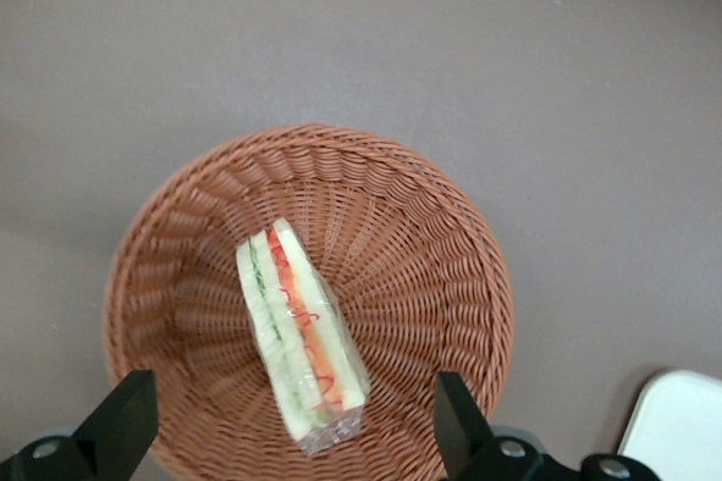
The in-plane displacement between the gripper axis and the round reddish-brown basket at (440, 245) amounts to 9.6cm right and 0.3cm up.
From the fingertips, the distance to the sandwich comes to 12.9cm.
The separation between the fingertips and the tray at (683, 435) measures 42.8cm.
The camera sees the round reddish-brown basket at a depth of 36.9cm.
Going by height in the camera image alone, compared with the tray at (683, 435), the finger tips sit higher.
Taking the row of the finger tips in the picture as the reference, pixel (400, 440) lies below it.
